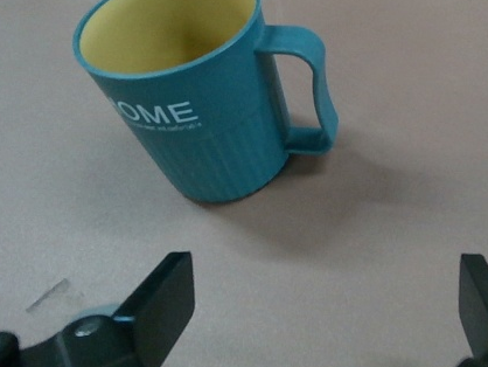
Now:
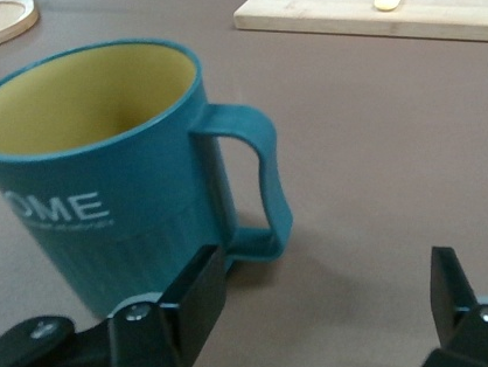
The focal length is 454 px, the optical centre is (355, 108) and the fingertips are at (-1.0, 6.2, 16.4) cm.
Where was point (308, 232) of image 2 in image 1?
[350, 130]
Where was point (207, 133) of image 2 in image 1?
[269, 52]
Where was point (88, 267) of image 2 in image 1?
[181, 158]
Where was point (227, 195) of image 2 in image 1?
[282, 101]
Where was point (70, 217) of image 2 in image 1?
[169, 121]
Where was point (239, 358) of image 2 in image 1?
[300, 227]
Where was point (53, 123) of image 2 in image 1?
[134, 42]
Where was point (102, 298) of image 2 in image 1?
[191, 181]
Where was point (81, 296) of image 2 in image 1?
[173, 180]
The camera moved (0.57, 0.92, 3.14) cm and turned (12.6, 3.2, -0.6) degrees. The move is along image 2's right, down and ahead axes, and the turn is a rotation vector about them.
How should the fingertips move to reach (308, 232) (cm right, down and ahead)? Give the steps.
In image 1: (350, 130)
Lens distortion: small
Without the rotation = (350, 130) rotated by (-12.6, -3.2, 0.6) degrees = (323, 233)
Parallax in x = 323 - 308 = 15 px
Pixels from centre = 323 - 355 = -32 px
Depth = (focal length * move right - pixels from centre * move ahead) / parallax = (454 * 0.57 - (-32) * 3.14) / 15 = (258.78 - (-100.48)) / 15 = 359.26 / 15 = 24.0 cm
Right of the camera = (x - centre x) * depth / focal length = (308 - 355) * 24.0 / 454 = -2.5 cm
Down from the camera = (y - centre y) * depth / focal length = (232 - 108) * 24.0 / 454 = 6.6 cm
From the fingertips = (right, down, depth) - fingertips = (-2.5, 6.6, 24.0) - (-1.0, 6.2, 16.4) = (-1.5, 0.4, 7.6) cm
If I closed now, would that point be between the fingertips? no
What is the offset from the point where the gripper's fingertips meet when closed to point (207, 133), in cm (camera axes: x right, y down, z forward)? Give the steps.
In image 1: (269, 52)
Lens distortion: small
Without the rotation = (269, 52) rotated by (-12.6, -3.2, 0.6) degrees = (243, 151)
Parallax in x = 243 - 207 = 36 px
Pixels from centre = 243 - 355 = -112 px
Depth = (focal length * move right - pixels from centre * move ahead) / parallax = (454 * 0.57 - (-112) * 3.14) / 36 = (258.78 - (-351.68)) / 36 = 610.46 / 36 = 17.0 cm
Right of the camera = (x - centre x) * depth / focal length = (207 - 355) * 17.0 / 454 = -5.5 cm
Down from the camera = (y - centre y) * depth / focal length = (133 - 108) * 17.0 / 454 = 0.9 cm
From the fingertips = (right, down, depth) - fingertips = (-5.5, 0.9, 17.0) - (-1.0, 6.2, 16.4) = (-4.5, -5.3, 0.6) cm
If I closed now, would that point be between the fingertips? no
